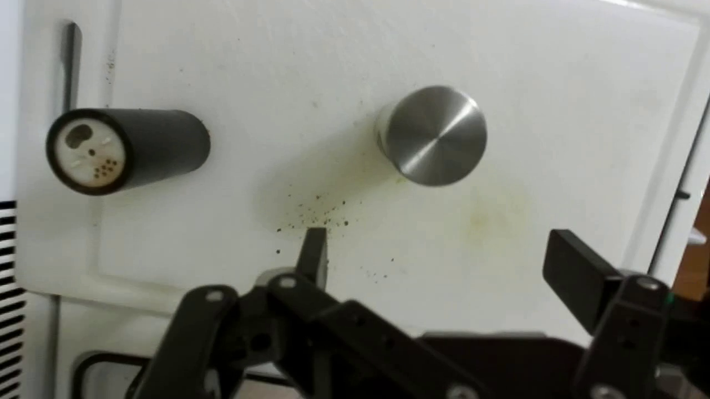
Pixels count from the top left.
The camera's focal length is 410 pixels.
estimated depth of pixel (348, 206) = 276mm.
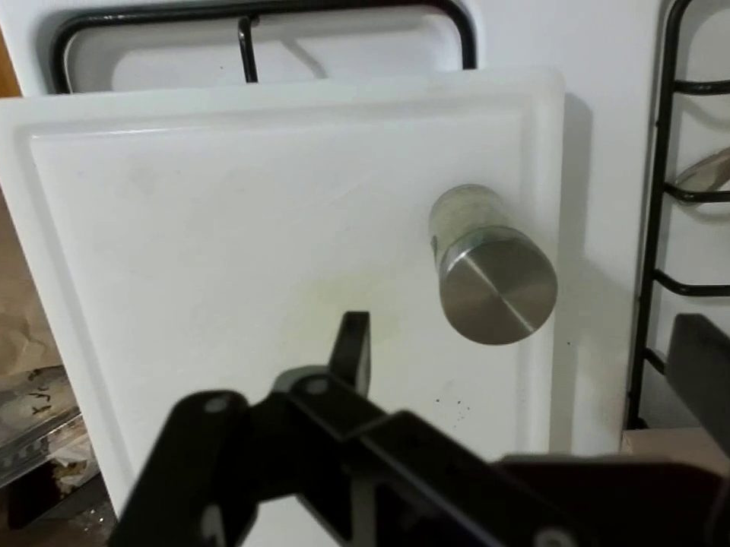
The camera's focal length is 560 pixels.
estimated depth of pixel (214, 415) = 105mm.
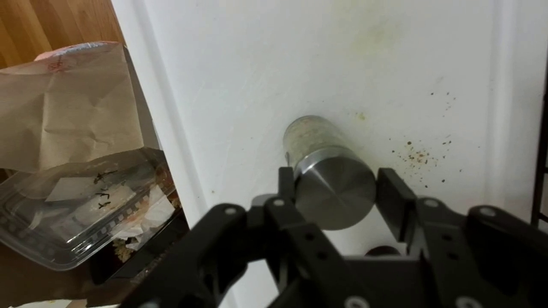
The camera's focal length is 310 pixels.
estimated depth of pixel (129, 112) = 417mm.
